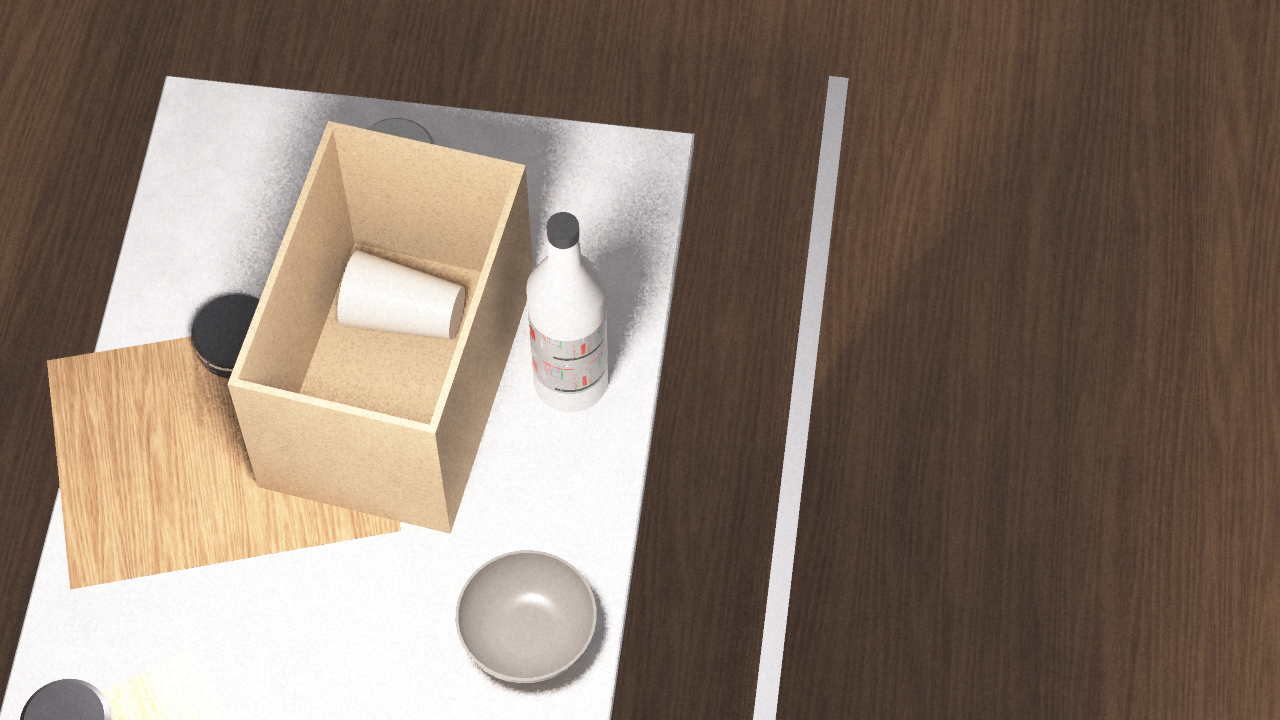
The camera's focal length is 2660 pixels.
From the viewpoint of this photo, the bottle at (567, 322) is 252 cm away.
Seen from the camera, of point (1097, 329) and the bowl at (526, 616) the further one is point (1097, 329).
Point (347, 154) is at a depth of 262 cm.
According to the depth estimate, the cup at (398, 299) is 266 cm from the camera.
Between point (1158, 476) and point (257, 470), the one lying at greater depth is point (1158, 476).
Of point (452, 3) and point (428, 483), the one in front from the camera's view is point (428, 483).
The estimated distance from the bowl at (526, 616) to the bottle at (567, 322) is 29 cm.
